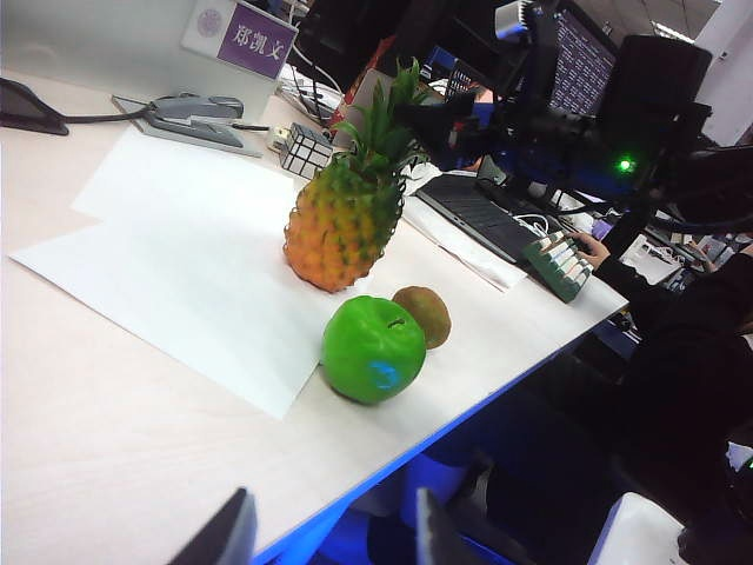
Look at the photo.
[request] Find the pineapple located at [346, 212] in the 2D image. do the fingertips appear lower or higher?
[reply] The fingertips are lower in the 2D image.
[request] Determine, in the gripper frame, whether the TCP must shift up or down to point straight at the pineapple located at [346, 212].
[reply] It's down.
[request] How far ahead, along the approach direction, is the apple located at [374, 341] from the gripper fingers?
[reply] That'd be 24.9 cm.
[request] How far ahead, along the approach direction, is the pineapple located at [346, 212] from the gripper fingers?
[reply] That'd be 40.2 cm.
